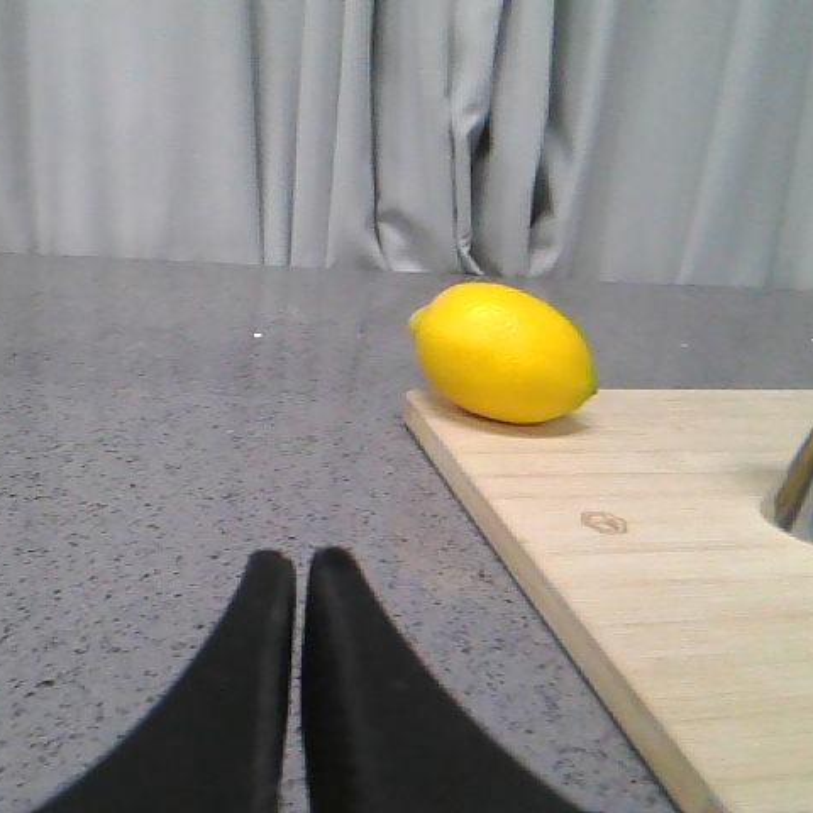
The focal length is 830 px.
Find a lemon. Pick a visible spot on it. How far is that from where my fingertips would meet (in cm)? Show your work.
Where the fingertips would meet: pixel (299, 609), depth ≈ 11.6 cm
Lemon: pixel (507, 356), depth ≈ 37.8 cm
Forward = object depth − fingertip depth = 37.8 − 11.6 = 26.2 cm
Right of the fingertips ≈ 9.3 cm
Down from the fingertips ≈ -4.0 cm
Distance = √(forward² + right² + down²) = √(26.2² + 9.3² + (-4.0)²) = 28.1 cm
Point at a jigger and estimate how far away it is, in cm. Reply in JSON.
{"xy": [807, 503], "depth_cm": 32.8}
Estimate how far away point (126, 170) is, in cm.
72.1
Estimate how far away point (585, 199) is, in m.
0.79
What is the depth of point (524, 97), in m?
0.71
